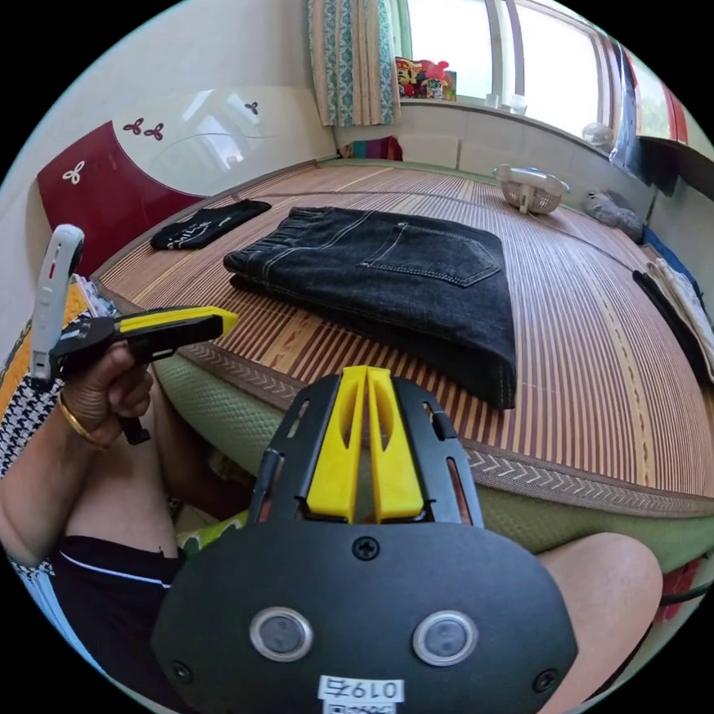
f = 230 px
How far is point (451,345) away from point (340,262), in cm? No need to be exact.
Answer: 22 centimeters
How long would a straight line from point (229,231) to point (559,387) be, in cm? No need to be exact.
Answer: 103 centimeters
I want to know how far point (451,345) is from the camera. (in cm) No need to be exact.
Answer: 27 centimeters
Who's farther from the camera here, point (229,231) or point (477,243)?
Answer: point (229,231)
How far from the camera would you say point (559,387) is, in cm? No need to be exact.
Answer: 25 centimeters
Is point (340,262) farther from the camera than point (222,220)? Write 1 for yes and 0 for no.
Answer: 0
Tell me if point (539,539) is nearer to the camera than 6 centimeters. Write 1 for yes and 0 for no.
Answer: 0
